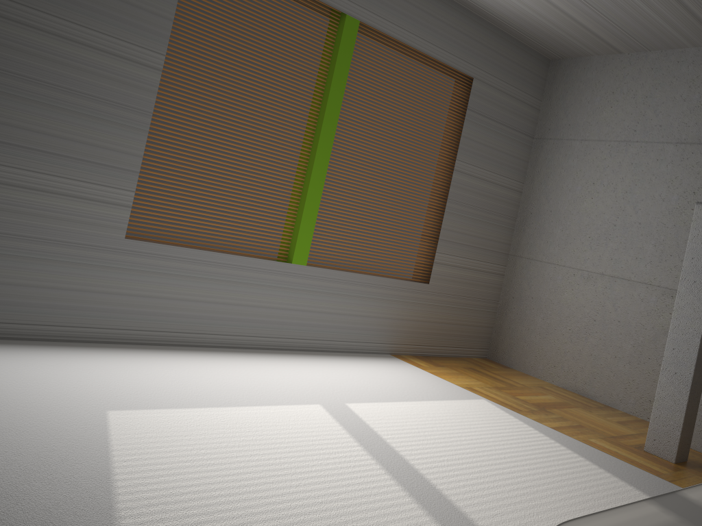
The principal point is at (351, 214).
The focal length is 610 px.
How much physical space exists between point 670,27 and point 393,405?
146 inches

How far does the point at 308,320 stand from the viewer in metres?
4.73

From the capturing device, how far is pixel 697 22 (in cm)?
467

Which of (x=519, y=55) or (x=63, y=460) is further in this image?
(x=519, y=55)

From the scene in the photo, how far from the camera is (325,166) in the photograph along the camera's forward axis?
4642mm

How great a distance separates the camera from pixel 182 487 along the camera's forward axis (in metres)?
2.18

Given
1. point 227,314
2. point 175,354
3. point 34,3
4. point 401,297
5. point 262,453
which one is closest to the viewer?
point 262,453

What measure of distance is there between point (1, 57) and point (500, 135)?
167 inches

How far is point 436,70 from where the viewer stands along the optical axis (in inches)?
210

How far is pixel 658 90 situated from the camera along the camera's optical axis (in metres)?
5.33

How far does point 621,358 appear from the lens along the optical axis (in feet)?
16.9

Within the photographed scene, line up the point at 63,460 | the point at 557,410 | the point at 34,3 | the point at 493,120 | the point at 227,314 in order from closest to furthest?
the point at 63,460 → the point at 34,3 → the point at 227,314 → the point at 557,410 → the point at 493,120

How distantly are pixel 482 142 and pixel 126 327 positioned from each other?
3.57 metres

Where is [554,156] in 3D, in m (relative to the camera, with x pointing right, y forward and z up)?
(2.02, 6.00, 0.58)

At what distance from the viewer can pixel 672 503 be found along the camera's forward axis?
160cm

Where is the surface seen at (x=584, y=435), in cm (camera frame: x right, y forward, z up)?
(157, 407, -148)

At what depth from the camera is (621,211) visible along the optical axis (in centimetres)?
539

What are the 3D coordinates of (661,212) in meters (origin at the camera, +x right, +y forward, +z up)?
(2.63, 5.12, 0.02)

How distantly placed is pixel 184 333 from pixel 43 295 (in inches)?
36.9

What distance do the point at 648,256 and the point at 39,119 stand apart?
4698 millimetres

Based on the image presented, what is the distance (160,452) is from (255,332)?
2012 mm

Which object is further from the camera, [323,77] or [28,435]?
[323,77]

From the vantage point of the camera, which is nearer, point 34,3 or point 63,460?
point 63,460
